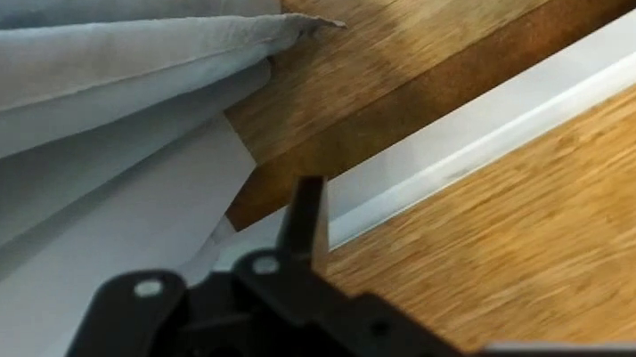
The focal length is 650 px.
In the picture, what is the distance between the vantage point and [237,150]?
117.2 centimetres

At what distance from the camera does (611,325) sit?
49.1cm

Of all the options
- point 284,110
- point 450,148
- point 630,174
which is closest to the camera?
point 630,174

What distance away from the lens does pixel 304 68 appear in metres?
1.42

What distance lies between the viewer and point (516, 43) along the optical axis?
4.422 feet

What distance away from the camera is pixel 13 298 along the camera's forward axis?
51.0 centimetres

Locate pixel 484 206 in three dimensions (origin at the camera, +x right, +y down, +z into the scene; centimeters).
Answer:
(12.2, 2.0, 47.2)

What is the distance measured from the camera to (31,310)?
52.1 cm

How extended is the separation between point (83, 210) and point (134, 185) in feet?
0.40

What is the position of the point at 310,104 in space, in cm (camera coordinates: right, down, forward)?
(-1.5, -16.3, 143.1)

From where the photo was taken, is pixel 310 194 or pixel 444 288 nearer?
pixel 310 194

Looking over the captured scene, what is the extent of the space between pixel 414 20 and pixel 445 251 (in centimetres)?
96.6

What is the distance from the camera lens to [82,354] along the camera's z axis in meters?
0.10

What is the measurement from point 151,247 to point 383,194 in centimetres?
32.6

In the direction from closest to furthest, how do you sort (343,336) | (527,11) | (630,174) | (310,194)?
(343,336)
(310,194)
(630,174)
(527,11)

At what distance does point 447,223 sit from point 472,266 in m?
0.04

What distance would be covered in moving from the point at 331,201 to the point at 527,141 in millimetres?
176

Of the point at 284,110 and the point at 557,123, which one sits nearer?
the point at 557,123

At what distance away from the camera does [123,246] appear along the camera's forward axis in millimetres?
675

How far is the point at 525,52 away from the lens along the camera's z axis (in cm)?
135.0

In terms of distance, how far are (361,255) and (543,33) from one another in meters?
1.02

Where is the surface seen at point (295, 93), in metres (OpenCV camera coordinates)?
(-0.048, -0.186, 1.431)
